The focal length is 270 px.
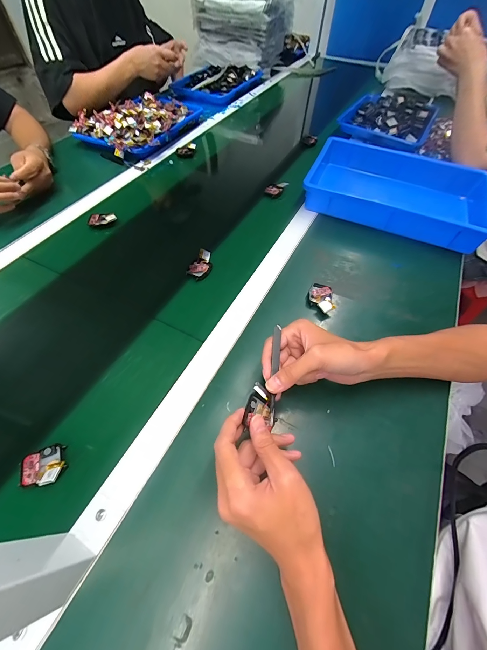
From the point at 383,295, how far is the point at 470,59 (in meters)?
0.628

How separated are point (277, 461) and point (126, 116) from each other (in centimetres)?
89.4

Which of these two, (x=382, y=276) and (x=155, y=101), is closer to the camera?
(x=382, y=276)

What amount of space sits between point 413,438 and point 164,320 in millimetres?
384

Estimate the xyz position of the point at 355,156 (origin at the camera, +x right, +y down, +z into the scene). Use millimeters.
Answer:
(280, -420, 666)

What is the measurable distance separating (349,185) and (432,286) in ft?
1.244

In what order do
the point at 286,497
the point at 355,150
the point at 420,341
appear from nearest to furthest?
the point at 286,497, the point at 420,341, the point at 355,150

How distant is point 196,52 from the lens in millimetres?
1065

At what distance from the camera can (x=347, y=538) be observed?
0.289 metres

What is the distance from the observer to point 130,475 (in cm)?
31.5

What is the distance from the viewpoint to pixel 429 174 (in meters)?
0.634

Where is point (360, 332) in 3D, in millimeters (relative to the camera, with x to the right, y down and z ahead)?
(187, 10, 434)

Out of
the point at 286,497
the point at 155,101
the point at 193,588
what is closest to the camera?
the point at 286,497

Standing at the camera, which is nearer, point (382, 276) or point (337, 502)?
point (337, 502)

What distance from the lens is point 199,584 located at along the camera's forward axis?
0.870 ft

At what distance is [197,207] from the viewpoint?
124.4cm

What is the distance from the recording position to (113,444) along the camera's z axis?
0.344 m

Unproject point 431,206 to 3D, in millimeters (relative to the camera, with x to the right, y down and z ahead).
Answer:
(470, -297, 671)

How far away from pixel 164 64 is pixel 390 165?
2.410 feet

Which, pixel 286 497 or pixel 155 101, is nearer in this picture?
pixel 286 497

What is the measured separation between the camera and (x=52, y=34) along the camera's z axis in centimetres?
72.4

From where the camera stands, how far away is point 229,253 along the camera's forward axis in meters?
0.518

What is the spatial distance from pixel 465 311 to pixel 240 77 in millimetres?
1179
